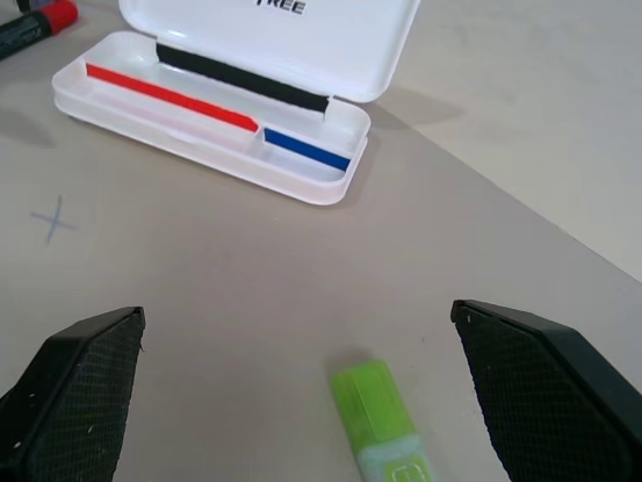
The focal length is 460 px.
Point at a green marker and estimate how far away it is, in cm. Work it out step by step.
Pixel: (398, 476)
Edge pixels: (365, 481), (425, 455)
Size in the image = √((425 − 365)² + (481 − 455)²) = 65 px
Real size ≈ 2.5 cm
Depth = focal length × real size ÷ size in the image = 460 × 2.5 ÷ 65 = 17.7 cm
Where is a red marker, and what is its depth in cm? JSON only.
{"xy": [1, 43], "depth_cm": 31.2}
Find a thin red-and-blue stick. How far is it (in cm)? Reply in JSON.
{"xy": [203, 110], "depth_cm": 29.3}
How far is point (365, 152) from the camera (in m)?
0.298
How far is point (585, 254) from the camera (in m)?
0.266
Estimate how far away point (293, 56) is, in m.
0.292
